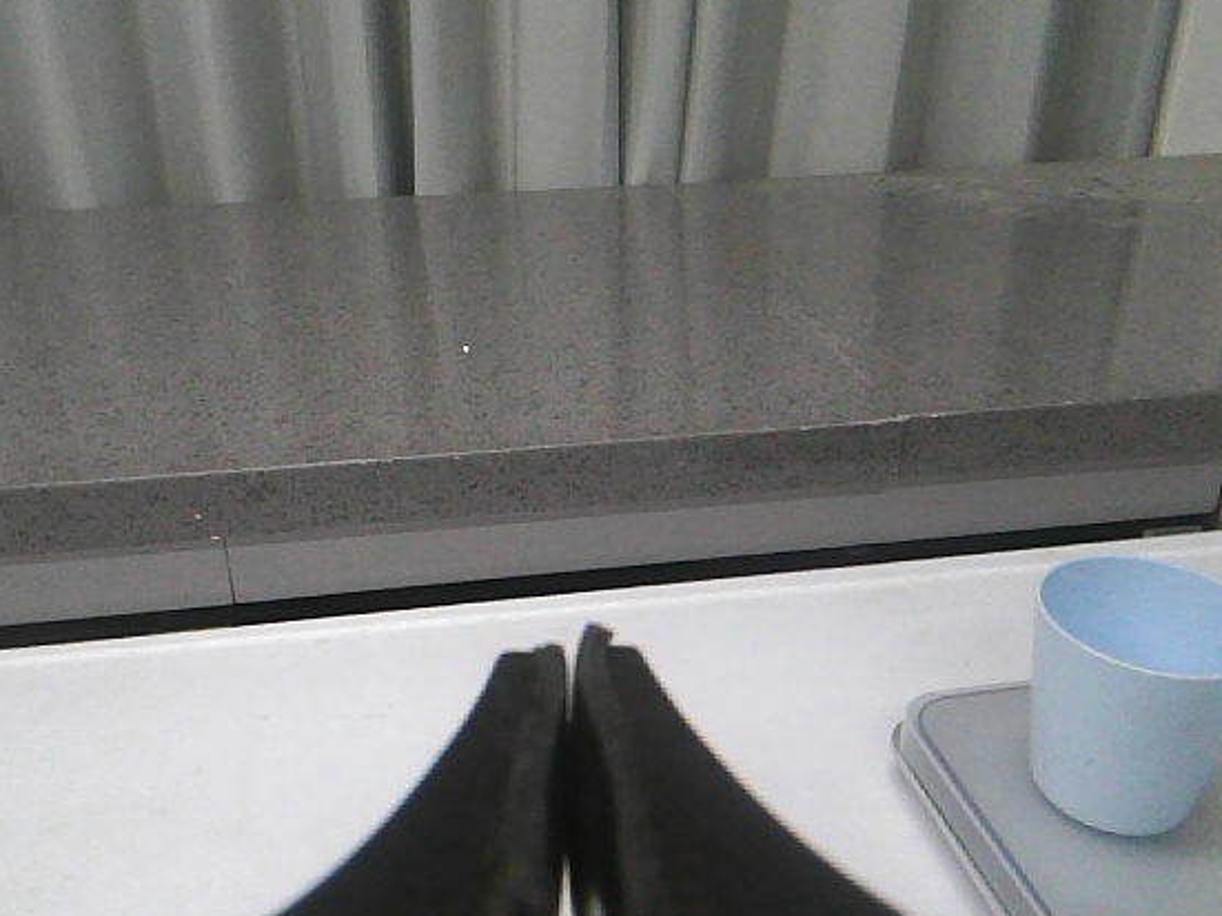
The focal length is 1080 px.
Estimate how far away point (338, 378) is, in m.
0.656
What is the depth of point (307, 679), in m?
0.545
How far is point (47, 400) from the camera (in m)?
0.631
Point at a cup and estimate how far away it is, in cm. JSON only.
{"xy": [1125, 666], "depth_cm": 35.5}
